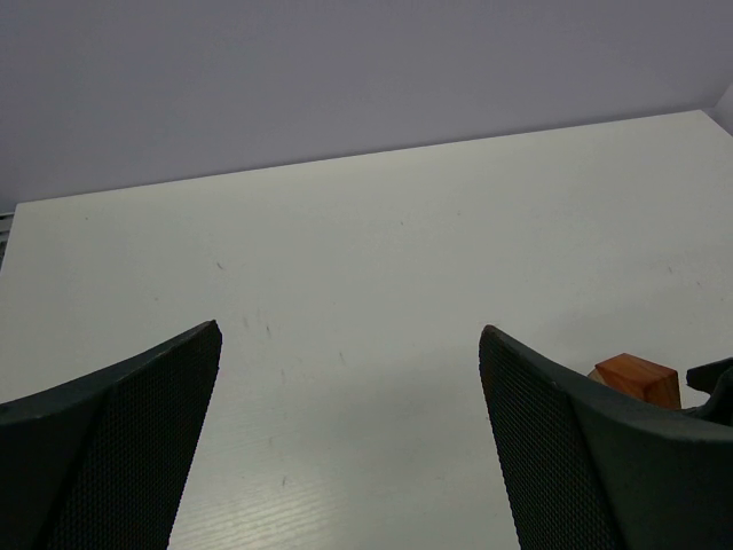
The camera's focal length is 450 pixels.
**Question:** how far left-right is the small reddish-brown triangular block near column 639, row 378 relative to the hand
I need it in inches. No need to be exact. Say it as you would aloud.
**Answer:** eight inches to the right

